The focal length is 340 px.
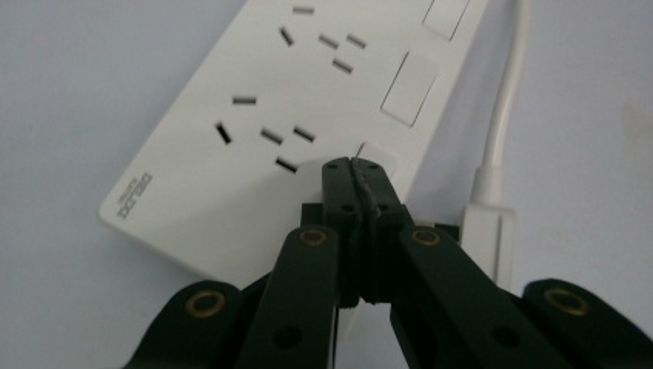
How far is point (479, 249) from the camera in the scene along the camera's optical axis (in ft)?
0.383

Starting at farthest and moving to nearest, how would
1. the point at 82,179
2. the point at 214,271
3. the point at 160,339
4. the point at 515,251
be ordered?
the point at 515,251 > the point at 82,179 > the point at 214,271 > the point at 160,339

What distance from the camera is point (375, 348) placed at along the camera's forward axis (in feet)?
0.422

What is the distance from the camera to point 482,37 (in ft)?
0.572

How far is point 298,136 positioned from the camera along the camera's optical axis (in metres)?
0.116

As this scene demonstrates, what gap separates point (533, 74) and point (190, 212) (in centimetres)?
18.0

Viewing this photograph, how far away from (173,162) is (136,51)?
65 mm

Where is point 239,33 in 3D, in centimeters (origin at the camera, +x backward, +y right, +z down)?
(-12.2, -3.2, -5.6)

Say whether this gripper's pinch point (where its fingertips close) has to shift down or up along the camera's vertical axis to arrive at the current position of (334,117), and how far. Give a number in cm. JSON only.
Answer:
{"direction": "up", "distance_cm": 2.6}

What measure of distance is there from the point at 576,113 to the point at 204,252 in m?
0.194

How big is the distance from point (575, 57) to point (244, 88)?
18.3cm

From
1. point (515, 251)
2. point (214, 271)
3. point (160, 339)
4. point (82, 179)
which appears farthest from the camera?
point (515, 251)

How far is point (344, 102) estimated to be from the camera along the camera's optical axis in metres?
0.123

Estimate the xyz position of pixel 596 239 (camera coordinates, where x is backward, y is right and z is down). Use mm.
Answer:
(-160, 130, 26)

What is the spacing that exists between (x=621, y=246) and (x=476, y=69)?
11.2 cm

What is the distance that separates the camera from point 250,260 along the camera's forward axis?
0.341 ft

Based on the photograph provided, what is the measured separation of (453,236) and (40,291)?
5.78 inches

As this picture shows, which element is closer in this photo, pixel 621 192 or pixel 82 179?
pixel 82 179

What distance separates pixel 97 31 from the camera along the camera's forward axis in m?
0.137

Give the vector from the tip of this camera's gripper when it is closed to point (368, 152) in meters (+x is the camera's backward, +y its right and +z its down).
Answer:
(-0.008, 0.005, -0.013)

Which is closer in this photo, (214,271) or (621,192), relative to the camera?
(214,271)

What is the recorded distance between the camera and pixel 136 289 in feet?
0.387

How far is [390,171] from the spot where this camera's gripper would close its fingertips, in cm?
1.6

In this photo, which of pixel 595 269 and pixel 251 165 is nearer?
pixel 251 165

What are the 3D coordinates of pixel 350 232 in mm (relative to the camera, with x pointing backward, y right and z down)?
(-80, 6, 11)

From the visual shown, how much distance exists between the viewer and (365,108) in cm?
12.4

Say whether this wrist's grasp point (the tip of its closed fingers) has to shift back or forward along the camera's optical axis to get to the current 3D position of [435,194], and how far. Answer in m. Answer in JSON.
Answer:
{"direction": "forward", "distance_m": 0.037}
